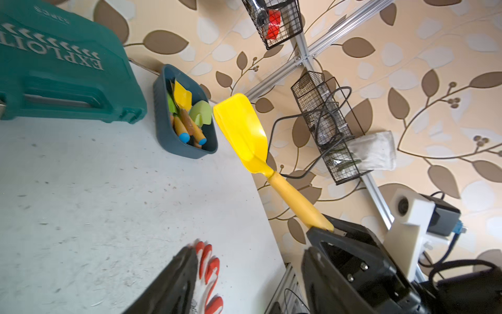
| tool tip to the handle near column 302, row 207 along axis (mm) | 109 |
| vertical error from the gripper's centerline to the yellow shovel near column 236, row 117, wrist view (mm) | 31 up |
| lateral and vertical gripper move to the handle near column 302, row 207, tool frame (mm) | 66 to the right, then 67 down |
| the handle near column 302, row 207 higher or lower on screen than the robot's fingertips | higher |
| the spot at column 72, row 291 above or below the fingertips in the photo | below |
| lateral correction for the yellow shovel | left |
